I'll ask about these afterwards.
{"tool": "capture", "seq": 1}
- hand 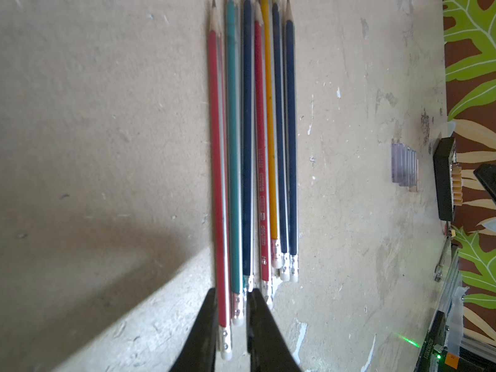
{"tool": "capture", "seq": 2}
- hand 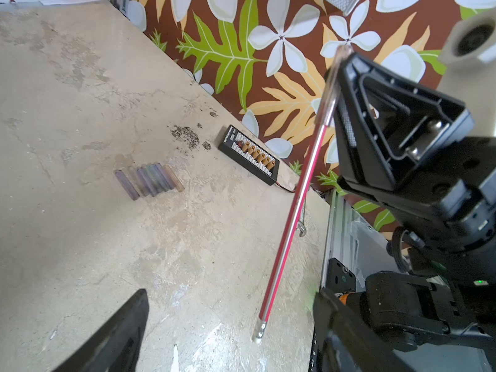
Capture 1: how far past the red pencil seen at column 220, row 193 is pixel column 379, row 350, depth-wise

171 millimeters.

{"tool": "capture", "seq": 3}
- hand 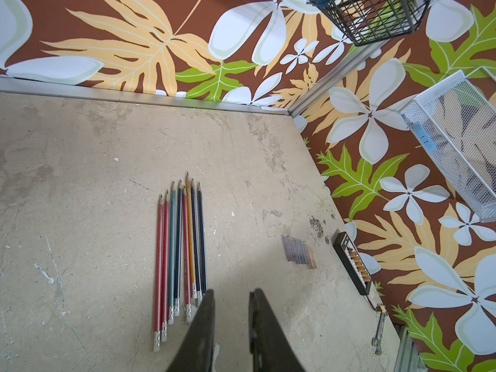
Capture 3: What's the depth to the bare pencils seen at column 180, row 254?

Depth: 298 millimeters.

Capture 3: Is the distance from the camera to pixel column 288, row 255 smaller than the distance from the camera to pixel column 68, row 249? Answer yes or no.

No

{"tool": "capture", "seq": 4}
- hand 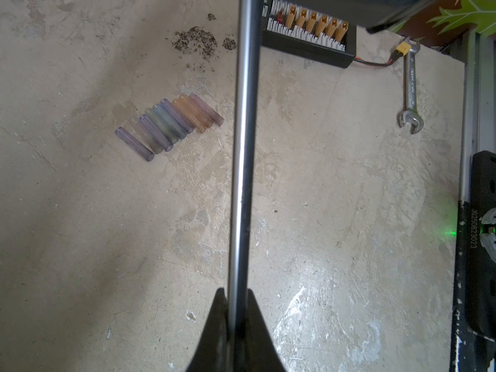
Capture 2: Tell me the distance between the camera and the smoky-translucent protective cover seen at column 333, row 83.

I'd estimate 138 millimeters.

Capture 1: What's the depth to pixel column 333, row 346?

The depth is 209 millimeters.

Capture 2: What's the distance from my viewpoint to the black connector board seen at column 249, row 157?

About 442 millimeters.

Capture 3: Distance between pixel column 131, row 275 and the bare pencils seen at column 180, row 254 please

roughly 67 millimeters

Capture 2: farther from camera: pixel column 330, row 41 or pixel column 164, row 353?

Pixel column 330, row 41 is farther.

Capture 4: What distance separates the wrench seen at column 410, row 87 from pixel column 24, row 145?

Straight line: 471 millimeters.

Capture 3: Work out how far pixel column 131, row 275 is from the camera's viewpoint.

252 millimeters, roughly.

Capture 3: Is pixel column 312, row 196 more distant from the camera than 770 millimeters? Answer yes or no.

No

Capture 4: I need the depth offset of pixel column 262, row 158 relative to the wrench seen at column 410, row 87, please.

Roughly -59 millimeters.

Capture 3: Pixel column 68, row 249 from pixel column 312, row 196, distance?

Around 548 millimeters.

